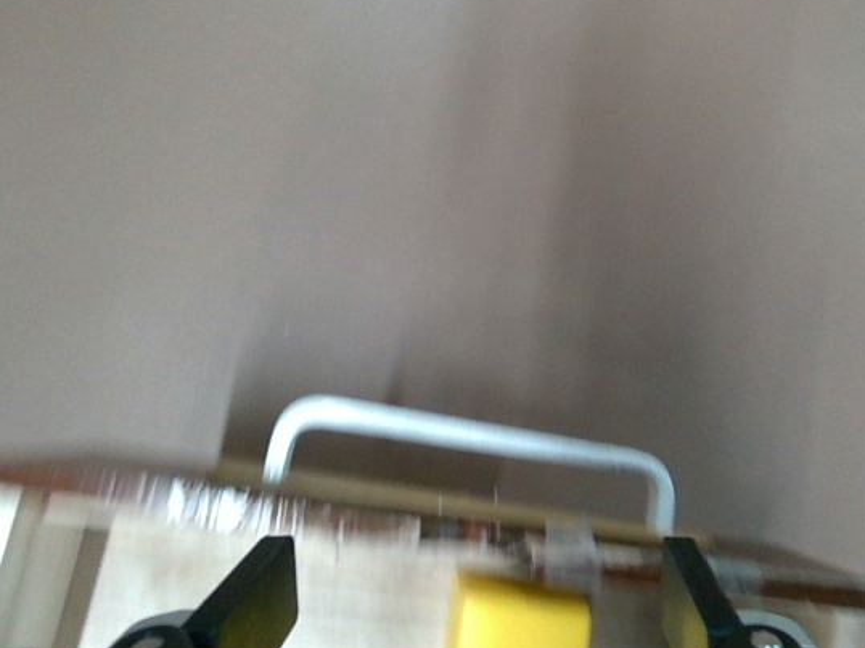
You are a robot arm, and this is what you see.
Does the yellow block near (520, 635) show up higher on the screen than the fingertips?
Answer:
no
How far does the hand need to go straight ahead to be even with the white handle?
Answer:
0.154 meters
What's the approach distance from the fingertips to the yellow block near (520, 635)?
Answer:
0.076 meters
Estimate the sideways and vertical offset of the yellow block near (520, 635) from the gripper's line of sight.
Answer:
0.010 meters right; 0.071 meters down
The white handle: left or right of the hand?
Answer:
left
